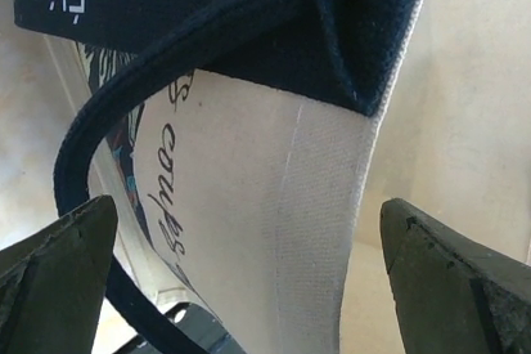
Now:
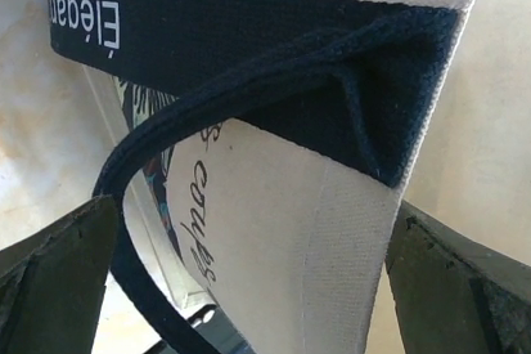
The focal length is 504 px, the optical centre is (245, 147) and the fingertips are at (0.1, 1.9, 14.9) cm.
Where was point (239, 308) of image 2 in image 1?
[210, 281]
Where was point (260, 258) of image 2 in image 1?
[231, 218]
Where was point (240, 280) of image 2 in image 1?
[209, 247]
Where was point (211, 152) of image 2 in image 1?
[180, 112]
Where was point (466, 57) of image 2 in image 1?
[436, 44]
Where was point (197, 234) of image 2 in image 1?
[165, 204]
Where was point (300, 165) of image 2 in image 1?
[272, 109]
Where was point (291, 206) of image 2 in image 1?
[263, 154]
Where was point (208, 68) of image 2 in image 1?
[177, 19]
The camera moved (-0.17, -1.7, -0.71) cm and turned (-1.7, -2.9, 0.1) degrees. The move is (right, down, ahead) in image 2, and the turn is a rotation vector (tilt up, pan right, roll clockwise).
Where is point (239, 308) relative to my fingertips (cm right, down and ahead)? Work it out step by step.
Same point in image 1: (210, 281)
Lens distortion: small
Without the rotation = (210, 281) rotated by (1.7, 2.9, -0.1) degrees = (236, 265)
Disparity in y = 265 - 308 = -43 px
Pixels from centre = 265 - 147 = 118 px
Depth = (focal length × move down - pixels from centre × move ahead) / disparity = (504 × (-1.7) - 118 × (-0.71)) / (-43) = (-856.8 - (-83.78)) / (-43) = -773.02 / (-43) = 18.0 cm
Right of the camera = (x - centre x) × depth / focal length = (239 - 245) × 18.0 / 504 = -0.2 cm
Down from the camera = (y - centre y) × depth / focal length = (308 - 147) × 18.0 / 504 = 5.8 cm
Offset = (right, down, depth) - fingertips = (-0.2, 5.8, 18.0) - (0.1, 1.9, 14.9) = (-0.3, 3.9, 3.1) cm
Between the fingers? no
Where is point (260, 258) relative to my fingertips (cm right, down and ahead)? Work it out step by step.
Same point in image 1: (231, 218)
Lens distortion: small
Without the rotation = (231, 218) rotated by (1.7, 2.9, -0.1) degrees = (257, 203)
Disparity in y = 203 - 258 = -55 px
Pixels from centre = 203 - 147 = 56 px
Depth = (focal length × move down - pixels from centre × move ahead) / disparity = (504 × (-1.7) - 56 × (-0.71)) / (-55) = (-856.8 - (-39.76)) / (-55) = -817.04 / (-55) = 14.9 cm
Right of the camera = (x - centre x) × depth / focal length = (260 - 245) × 14.9 / 504 = 0.4 cm
Down from the camera = (y - centre y) × depth / focal length = (258 - 147) × 14.9 / 504 = 3.3 cm
Offset = (right, down, depth) - fingertips = (0.4, 3.3, 14.9) - (0.1, 1.9, 14.9) = (0.3, 1.4, 0.0) cm
Between the fingers? yes
